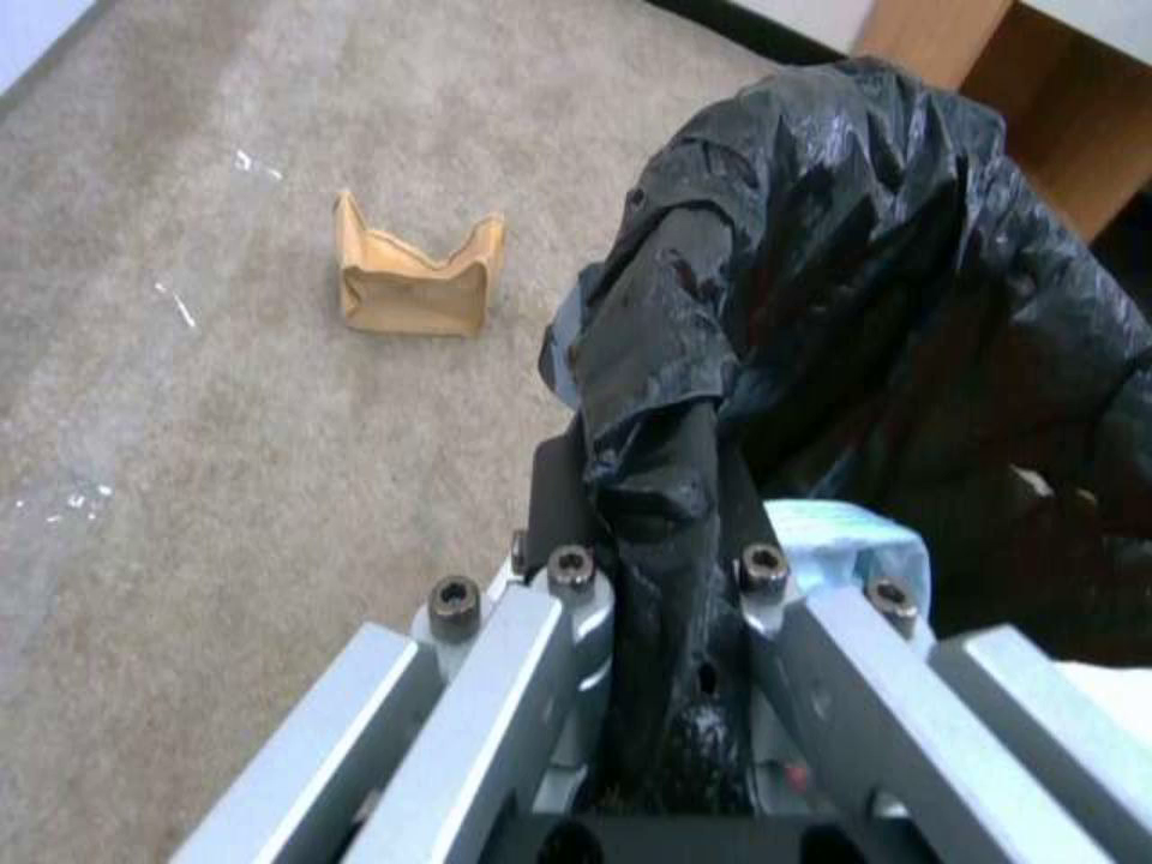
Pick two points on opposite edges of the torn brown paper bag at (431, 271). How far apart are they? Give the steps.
Real size ≈ 13.4 cm
Edges: (339, 257), (494, 282)
Apparent size = √((494 - 339)² + (282 - 257)²) = 157 px
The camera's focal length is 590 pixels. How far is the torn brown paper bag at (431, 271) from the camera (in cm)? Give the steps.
Distance = focal length × real size / apparent size = 590 × 13.4 / 157 = 50.4 cm
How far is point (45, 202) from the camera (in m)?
0.528
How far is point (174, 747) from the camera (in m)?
0.369
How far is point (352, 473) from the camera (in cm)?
49.3
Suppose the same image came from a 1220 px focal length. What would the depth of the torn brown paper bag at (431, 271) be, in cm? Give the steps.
Distance = focal length × real size / apparent size = 1220 × 13.4 / 157 = 104.1 cm
